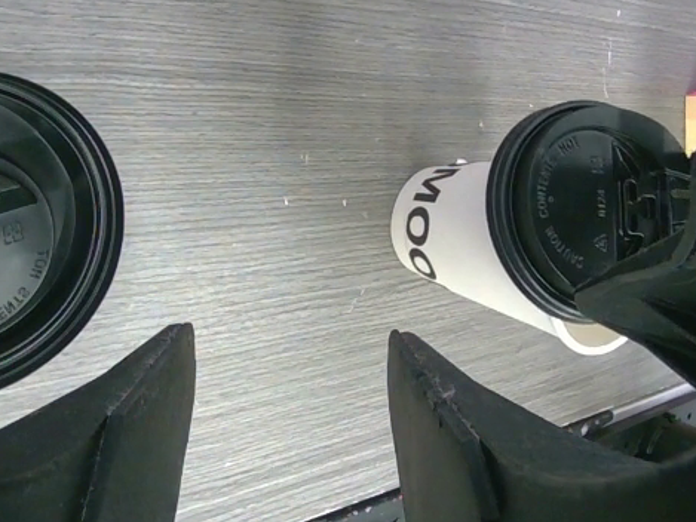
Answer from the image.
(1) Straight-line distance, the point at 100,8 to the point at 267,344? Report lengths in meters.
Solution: 0.165 m.
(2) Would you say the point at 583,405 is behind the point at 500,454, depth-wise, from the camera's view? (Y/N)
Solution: Y.
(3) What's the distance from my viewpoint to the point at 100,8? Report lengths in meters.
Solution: 0.236 m.
